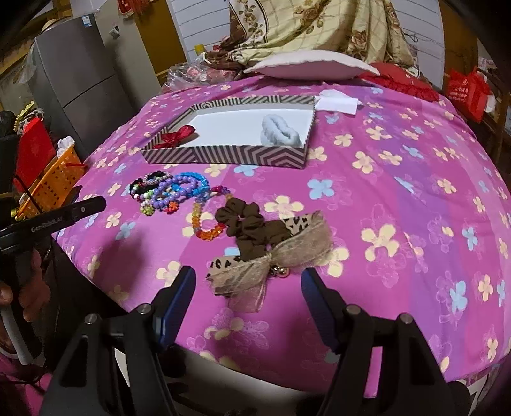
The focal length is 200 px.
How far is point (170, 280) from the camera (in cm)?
20.4
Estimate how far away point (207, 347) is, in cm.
15.2
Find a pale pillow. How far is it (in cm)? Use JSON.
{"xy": [311, 65], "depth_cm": 44.0}
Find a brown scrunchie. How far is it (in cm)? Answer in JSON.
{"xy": [252, 233], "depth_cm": 18.8}
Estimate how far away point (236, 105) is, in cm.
43.7
